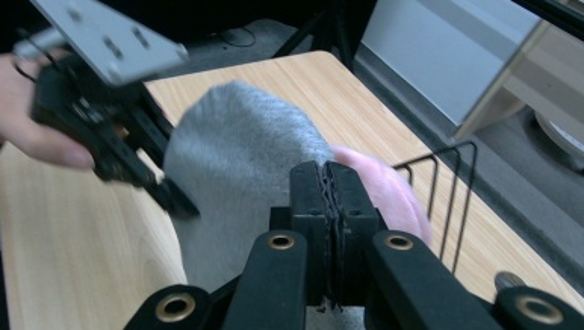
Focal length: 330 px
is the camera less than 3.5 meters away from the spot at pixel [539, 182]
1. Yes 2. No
1.
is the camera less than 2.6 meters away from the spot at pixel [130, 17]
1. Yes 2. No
1.
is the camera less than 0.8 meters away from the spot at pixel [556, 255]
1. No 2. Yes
1.
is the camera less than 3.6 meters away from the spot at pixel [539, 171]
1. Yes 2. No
1.
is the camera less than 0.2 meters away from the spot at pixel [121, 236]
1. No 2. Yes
1.
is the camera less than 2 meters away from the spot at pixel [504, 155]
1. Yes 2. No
1.
